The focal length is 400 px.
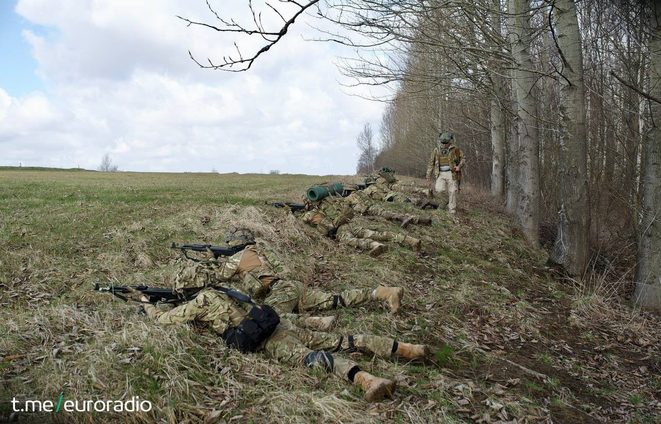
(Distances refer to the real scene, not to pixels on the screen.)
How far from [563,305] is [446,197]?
27.1 feet

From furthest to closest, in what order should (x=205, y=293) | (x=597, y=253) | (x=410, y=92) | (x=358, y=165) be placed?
(x=358, y=165)
(x=410, y=92)
(x=597, y=253)
(x=205, y=293)

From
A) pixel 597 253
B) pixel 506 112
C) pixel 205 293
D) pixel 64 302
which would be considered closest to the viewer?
pixel 205 293

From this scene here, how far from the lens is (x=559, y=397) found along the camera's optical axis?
3.47 meters

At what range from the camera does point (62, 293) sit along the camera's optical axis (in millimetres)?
5383

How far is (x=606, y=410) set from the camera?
3393mm

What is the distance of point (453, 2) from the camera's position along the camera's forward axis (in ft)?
19.5

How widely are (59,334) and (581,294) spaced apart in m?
6.91

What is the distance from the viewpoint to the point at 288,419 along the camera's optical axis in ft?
9.25

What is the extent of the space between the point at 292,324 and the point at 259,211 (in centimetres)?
511

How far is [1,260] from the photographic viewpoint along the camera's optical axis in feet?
20.1

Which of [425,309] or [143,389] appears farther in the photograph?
[425,309]

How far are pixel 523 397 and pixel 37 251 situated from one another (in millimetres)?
7190

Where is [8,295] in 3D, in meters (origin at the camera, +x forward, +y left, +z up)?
(5.28, 4.30, -1.11)

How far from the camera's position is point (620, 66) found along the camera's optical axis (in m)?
9.17

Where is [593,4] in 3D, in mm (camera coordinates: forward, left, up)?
(8758, -5805, 4572)

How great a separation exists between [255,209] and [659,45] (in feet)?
24.6

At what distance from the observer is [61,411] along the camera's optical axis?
295 cm

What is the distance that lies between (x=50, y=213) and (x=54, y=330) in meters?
5.49

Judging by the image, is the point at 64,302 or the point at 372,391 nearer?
the point at 372,391

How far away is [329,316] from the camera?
178 inches

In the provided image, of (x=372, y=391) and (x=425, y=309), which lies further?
(x=425, y=309)

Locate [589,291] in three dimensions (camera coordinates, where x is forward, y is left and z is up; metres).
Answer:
(6.04, -3.95, -1.21)
